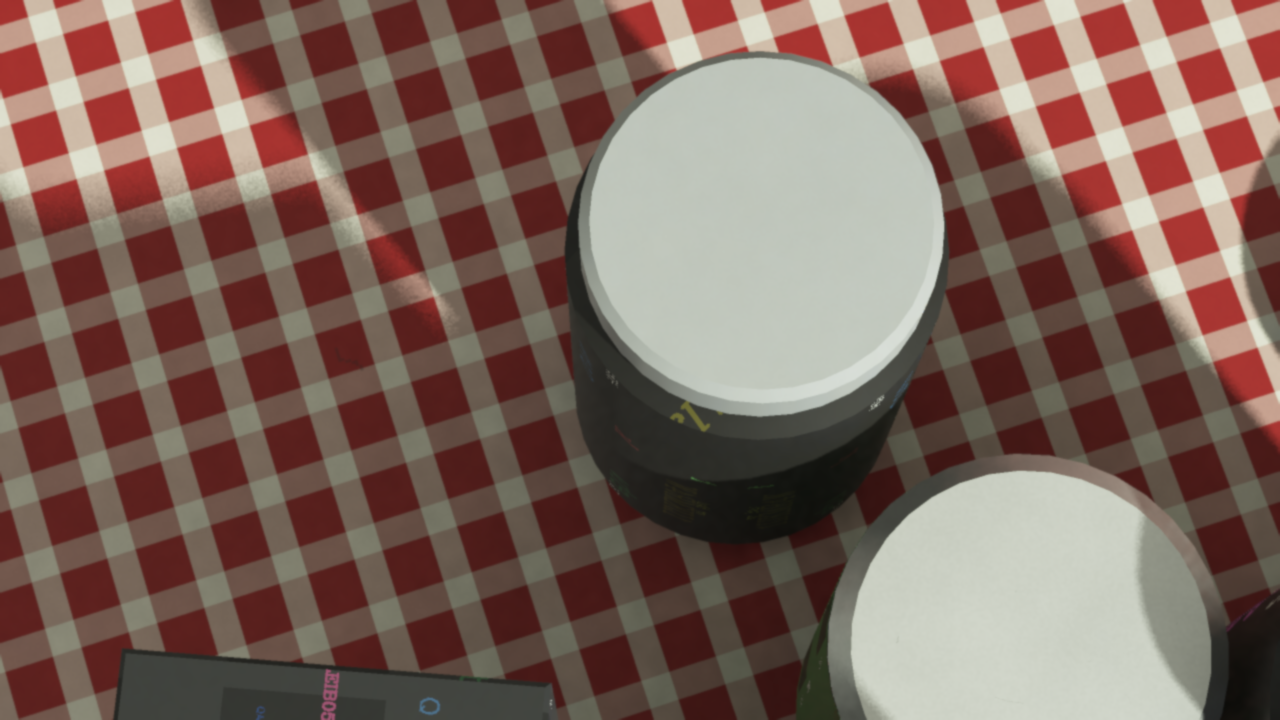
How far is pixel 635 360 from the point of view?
1.726ft

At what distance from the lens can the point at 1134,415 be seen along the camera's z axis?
25.95 inches

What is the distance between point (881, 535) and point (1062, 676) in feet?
0.137

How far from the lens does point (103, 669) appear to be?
0.645m

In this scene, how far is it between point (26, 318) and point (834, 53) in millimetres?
194

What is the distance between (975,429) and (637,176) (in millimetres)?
160

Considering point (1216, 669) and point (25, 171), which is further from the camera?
point (25, 171)

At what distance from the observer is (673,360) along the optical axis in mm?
518

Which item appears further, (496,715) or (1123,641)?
(1123,641)

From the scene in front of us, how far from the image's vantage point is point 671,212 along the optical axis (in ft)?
1.721

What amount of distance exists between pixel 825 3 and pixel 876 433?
138 mm

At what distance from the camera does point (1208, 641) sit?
21.14 inches

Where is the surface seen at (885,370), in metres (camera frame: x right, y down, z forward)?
(0.045, 0.002, 0.536)

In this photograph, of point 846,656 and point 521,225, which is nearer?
point 846,656

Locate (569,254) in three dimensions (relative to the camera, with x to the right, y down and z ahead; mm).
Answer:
(-13, -20, 542)

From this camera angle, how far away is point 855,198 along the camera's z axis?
52.5 centimetres

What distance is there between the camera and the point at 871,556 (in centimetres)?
54.1
